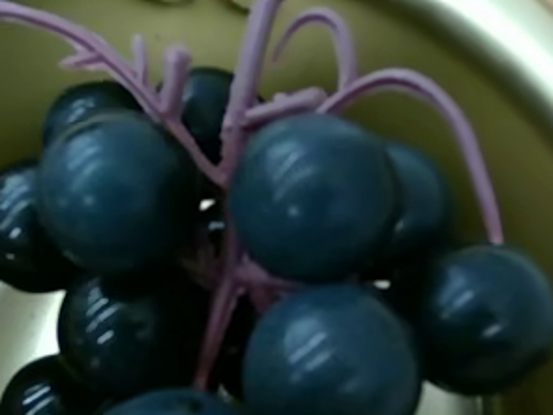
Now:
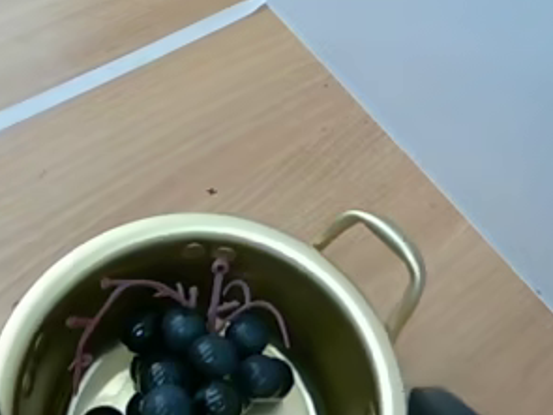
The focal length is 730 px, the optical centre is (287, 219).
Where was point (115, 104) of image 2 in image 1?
out of view
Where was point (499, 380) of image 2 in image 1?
out of view
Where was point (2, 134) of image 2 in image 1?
out of view
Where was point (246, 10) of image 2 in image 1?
out of view
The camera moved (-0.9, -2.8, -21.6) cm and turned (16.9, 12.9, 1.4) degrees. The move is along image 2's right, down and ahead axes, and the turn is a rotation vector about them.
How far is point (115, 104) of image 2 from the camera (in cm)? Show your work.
Match in image 1: out of view, so can't triangulate
Depth by eye ≈ 43.7 cm
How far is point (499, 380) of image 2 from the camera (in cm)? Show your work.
Match in image 1: out of view, so can't triangulate
Depth by eye ≈ 38.6 cm
